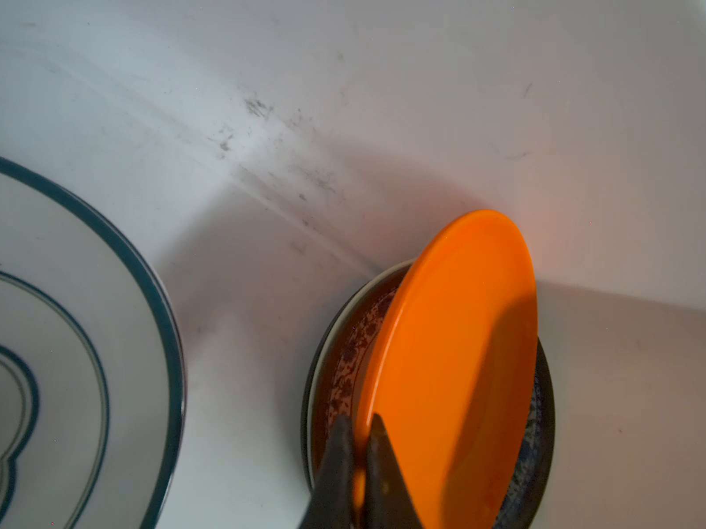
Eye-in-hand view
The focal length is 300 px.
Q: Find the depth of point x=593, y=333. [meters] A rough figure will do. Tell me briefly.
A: Estimated at 0.18 metres.
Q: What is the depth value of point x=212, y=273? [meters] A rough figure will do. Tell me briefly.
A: About 0.15 metres from the camera.
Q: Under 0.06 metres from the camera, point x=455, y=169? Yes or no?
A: No
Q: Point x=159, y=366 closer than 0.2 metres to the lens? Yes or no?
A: Yes
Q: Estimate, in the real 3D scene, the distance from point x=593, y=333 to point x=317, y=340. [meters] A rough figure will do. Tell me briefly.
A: It's about 0.16 metres.
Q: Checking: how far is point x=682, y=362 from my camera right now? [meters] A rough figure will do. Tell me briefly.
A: Close to 0.14 metres.
